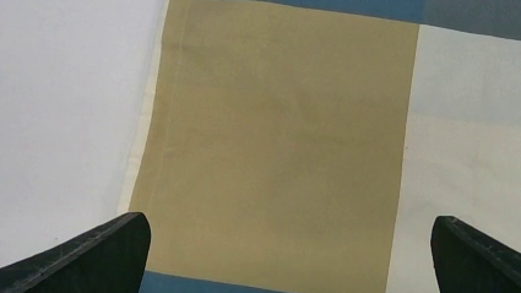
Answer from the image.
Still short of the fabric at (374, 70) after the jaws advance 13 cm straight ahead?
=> Yes
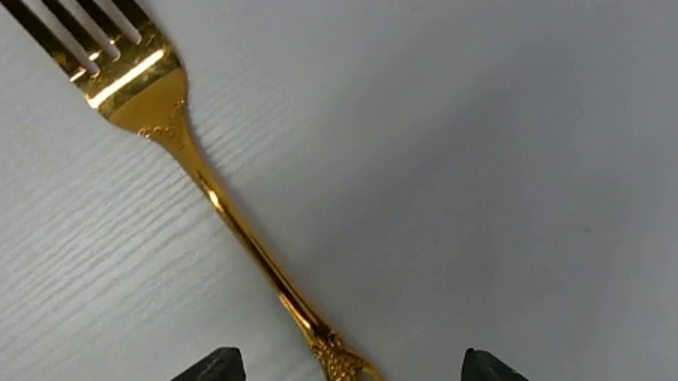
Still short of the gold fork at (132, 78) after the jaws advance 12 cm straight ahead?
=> No
